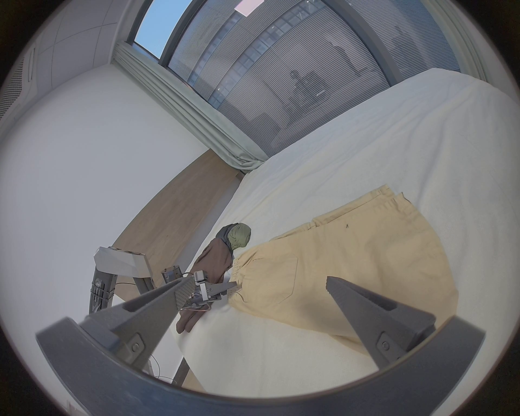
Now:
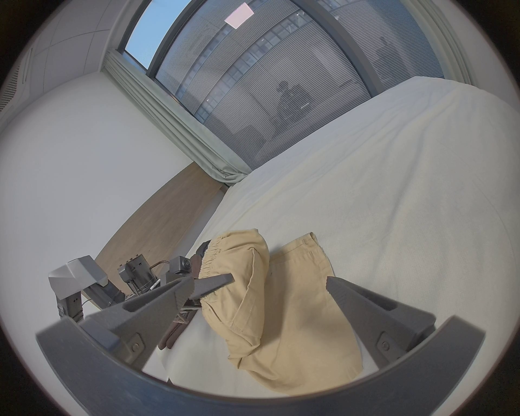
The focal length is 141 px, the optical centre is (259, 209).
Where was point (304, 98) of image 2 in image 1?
[319, 85]
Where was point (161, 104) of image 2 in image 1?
[175, 92]
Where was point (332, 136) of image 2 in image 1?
[352, 123]
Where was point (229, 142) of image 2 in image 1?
[245, 129]
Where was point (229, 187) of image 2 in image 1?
[245, 174]
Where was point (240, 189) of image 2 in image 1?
[257, 176]
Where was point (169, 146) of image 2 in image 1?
[184, 134]
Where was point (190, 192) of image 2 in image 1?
[207, 179]
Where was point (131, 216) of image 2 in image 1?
[149, 203]
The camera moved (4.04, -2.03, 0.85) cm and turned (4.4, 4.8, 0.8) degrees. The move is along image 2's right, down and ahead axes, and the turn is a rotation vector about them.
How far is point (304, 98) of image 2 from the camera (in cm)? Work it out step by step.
In image 1: (319, 85)
Lens distortion: too large to triangulate
Estimated depth: about 90.7 cm
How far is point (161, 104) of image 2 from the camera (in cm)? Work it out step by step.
In image 1: (175, 92)
Lens distortion: too large to triangulate
Estimated depth: about 95.9 cm
